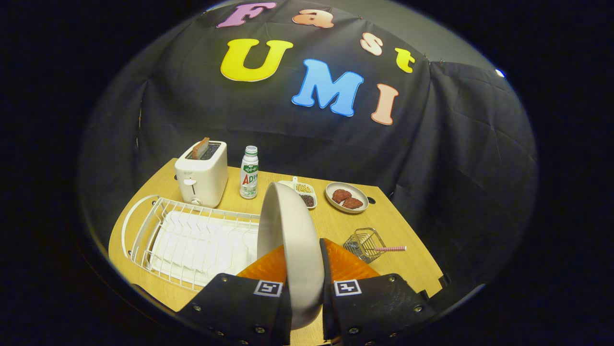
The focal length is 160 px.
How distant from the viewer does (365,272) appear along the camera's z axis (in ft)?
0.25

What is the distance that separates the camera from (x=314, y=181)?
69.3 centimetres

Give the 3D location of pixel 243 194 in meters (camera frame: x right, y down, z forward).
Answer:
(-0.227, 0.061, 0.493)

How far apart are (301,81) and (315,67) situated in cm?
11.9

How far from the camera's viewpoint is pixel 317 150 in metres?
0.83

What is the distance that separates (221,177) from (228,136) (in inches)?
12.03

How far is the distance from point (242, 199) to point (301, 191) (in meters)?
0.22

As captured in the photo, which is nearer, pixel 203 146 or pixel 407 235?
pixel 203 146

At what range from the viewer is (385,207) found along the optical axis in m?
0.62

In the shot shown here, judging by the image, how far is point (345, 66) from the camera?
603 mm

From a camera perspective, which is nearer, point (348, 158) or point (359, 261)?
point (359, 261)

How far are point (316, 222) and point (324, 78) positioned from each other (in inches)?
29.03

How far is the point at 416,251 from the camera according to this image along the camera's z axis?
39.5cm

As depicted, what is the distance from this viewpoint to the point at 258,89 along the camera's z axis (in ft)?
1.87

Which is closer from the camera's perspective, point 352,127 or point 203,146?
point 203,146

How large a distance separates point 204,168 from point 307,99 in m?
0.58

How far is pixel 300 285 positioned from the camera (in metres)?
0.07

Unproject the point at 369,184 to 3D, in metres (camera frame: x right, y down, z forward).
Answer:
(0.416, 0.042, 1.064)

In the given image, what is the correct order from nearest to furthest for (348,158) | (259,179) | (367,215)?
(367,215) → (259,179) → (348,158)

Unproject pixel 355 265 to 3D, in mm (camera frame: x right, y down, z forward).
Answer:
(29, 64, 86)

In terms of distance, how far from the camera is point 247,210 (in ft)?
1.51

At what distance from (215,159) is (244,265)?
1.070ft

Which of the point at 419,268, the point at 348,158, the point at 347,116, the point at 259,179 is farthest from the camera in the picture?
the point at 348,158
